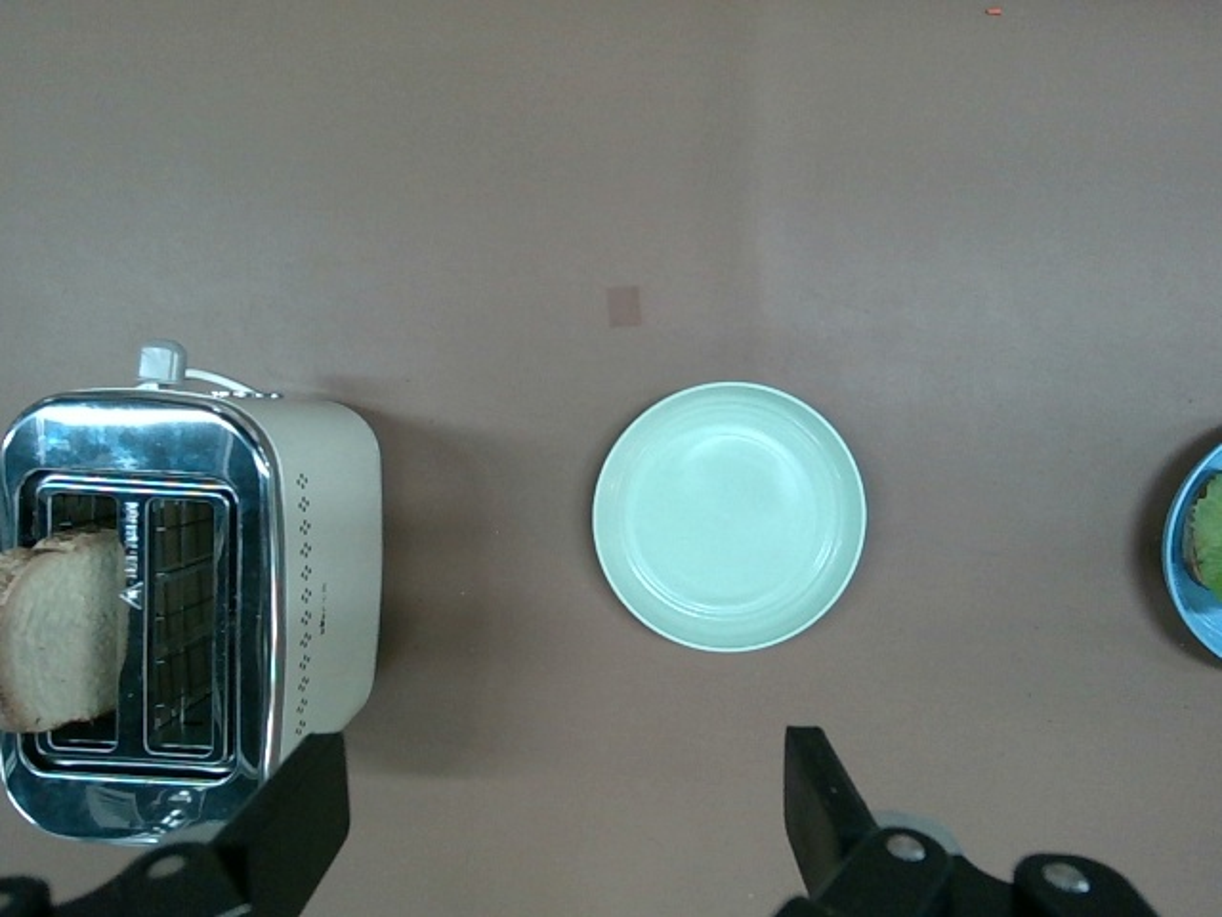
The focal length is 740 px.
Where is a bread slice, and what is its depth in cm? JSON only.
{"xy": [60, 625], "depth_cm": 37.3}
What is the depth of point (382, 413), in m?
0.562
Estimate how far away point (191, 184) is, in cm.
55.1
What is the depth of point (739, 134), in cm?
54.4
